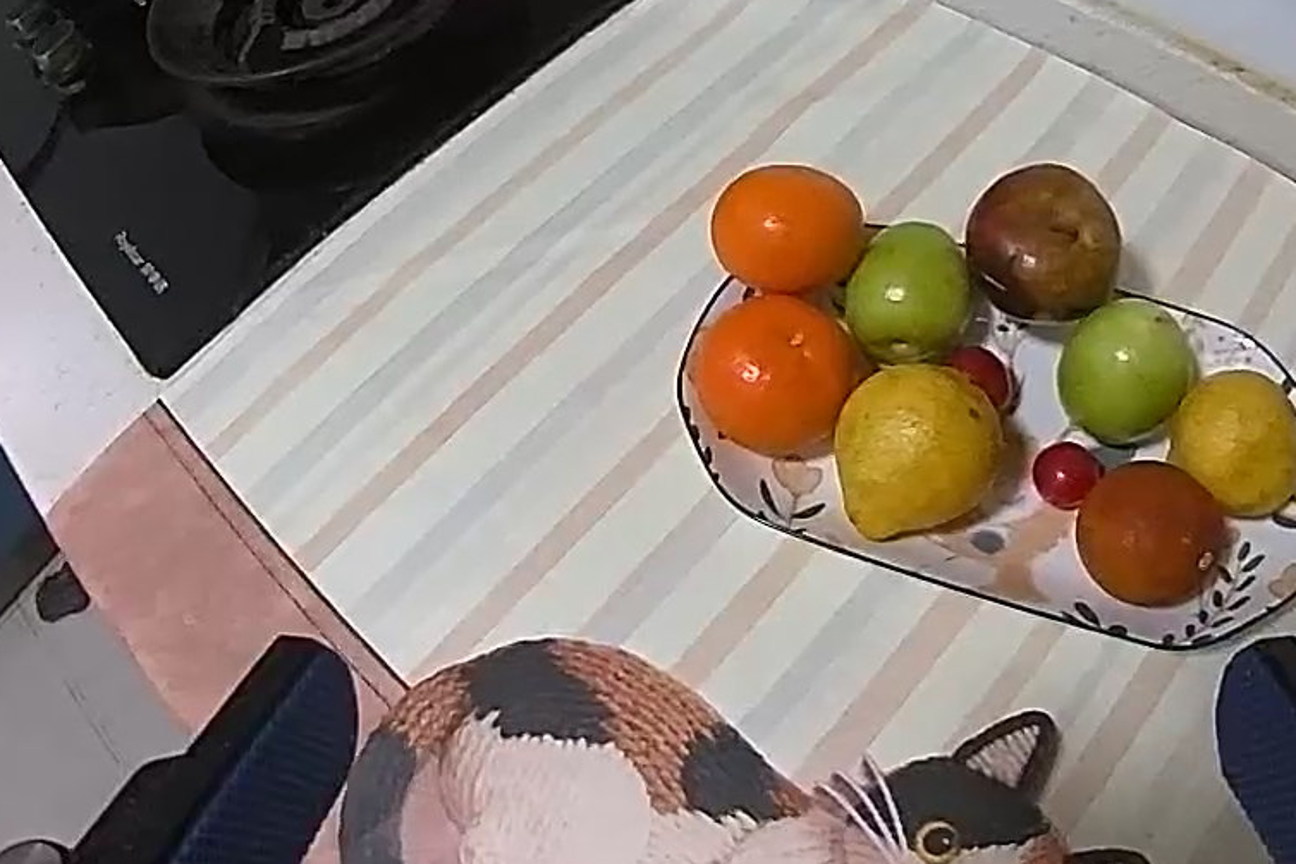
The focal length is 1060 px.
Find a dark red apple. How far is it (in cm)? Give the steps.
Location: (1044, 241)
Opposite edges: (965, 243), (1123, 243)
Size in the image = 1123 − 965 = 158 px
Real size ≈ 6.3 cm
Depth = focal length × real size / size in the image = 1060 × 6.3 / 158 = 42.3 cm
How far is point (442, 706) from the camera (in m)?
0.379
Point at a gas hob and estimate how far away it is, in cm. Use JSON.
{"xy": [308, 45], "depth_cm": 57.2}
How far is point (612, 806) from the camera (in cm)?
35.6
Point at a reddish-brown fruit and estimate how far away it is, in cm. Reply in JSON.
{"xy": [1150, 529], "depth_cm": 34.9}
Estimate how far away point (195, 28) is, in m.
0.583
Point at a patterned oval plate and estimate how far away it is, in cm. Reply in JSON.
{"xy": [1284, 576], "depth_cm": 36.9}
